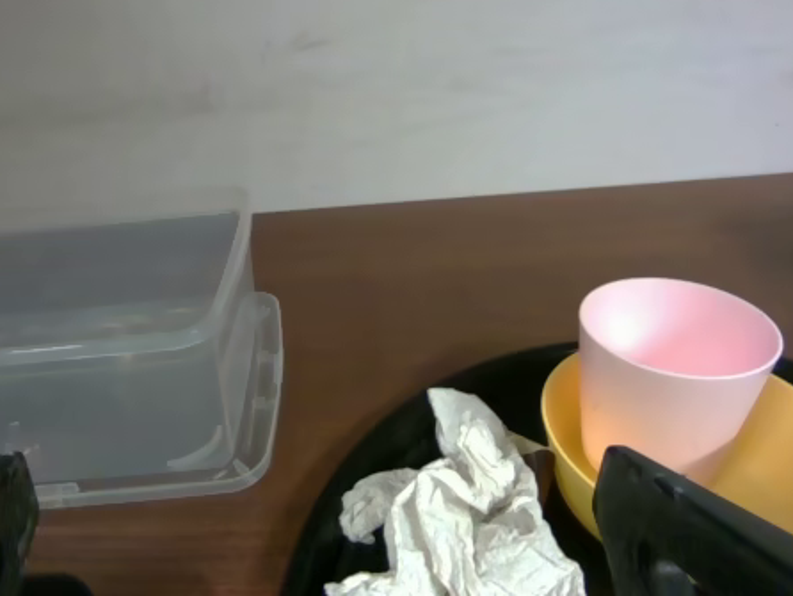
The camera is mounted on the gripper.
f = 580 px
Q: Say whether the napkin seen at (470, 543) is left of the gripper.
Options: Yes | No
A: No
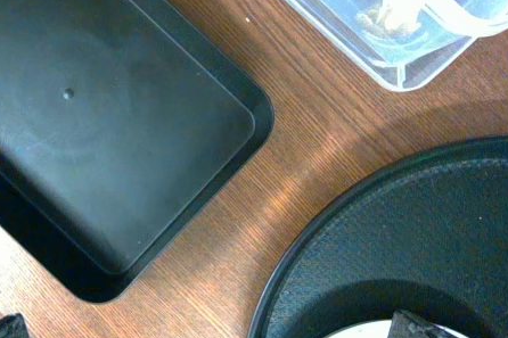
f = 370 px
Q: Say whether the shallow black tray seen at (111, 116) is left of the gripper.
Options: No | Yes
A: Yes
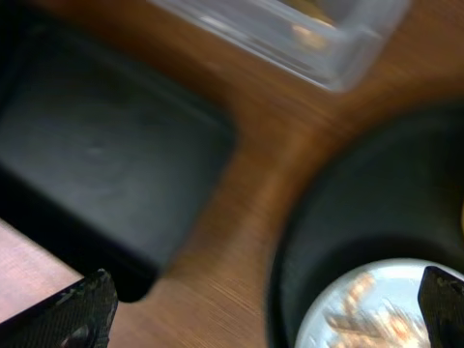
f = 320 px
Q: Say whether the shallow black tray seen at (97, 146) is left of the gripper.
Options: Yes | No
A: Yes
